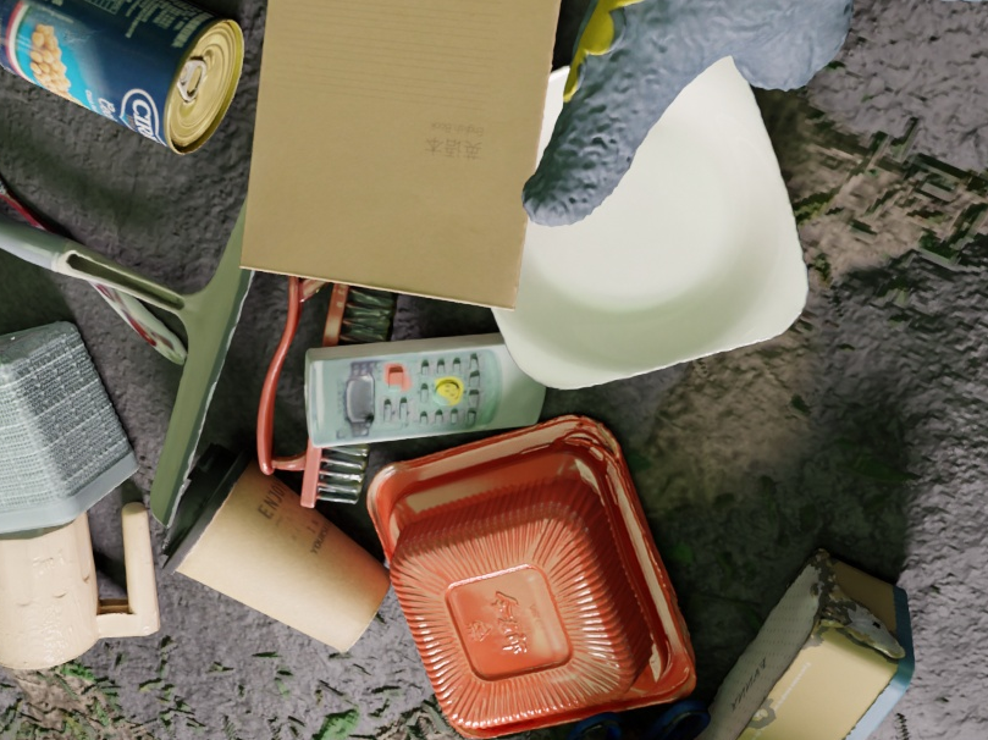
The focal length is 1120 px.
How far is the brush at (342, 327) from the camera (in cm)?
65.3
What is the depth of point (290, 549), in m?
0.663
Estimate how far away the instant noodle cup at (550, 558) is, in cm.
65.3
